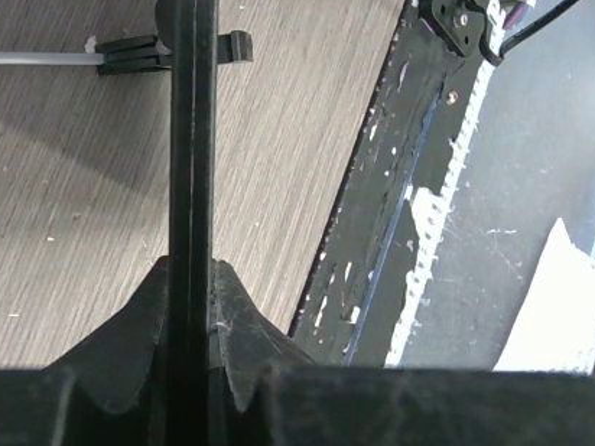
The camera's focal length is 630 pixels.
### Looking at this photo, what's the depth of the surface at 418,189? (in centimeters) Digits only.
46.8

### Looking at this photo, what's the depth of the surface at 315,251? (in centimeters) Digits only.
39.0

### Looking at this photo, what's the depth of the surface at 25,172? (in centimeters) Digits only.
23.9

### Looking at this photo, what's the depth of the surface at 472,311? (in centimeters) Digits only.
56.5

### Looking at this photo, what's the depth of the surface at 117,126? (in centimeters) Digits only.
26.9

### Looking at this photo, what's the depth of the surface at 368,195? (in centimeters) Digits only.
42.4

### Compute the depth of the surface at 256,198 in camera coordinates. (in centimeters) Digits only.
34.4

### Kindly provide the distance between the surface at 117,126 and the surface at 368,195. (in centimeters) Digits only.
20.1

